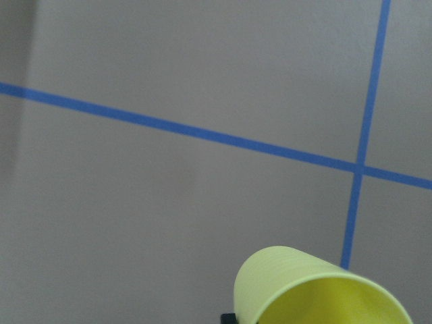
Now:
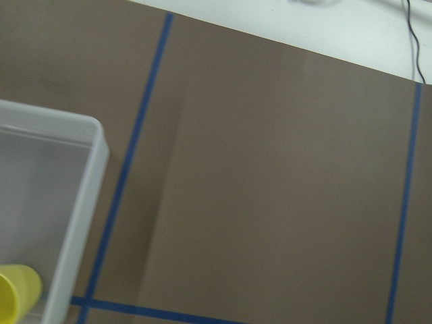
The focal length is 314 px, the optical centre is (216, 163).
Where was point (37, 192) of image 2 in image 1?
out of view
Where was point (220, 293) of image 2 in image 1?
[149, 83]
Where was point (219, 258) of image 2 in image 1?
[148, 37]
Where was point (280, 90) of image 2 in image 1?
out of view
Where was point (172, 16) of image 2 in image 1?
out of view
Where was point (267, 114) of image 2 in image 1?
out of view
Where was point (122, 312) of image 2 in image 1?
[16, 96]
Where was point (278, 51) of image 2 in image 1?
out of view
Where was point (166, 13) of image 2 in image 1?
out of view
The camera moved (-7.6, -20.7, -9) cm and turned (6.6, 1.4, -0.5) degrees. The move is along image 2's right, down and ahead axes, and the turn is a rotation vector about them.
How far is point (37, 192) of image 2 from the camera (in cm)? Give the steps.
In image 1: out of view, so can't triangulate
Estimated depth ≈ 37.6 cm
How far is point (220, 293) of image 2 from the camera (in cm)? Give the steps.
In image 1: (149, 83)
Lens distortion: small
Without the rotation = (149, 83) rotated by (-6.6, -1.4, 0.5) degrees = (143, 120)
Disparity in y = 120 − 293 = -173 px
Pixels from centre = 120 − 163 = -43 px
Depth = (focal length × move down − pixels from centre × move ahead) / disparity = (314 × (-20.7) − (-43) × (-9)) / (-173) = (-6499.8 − 387) / (-173) = -6886.8 / (-173) = 39.8 cm
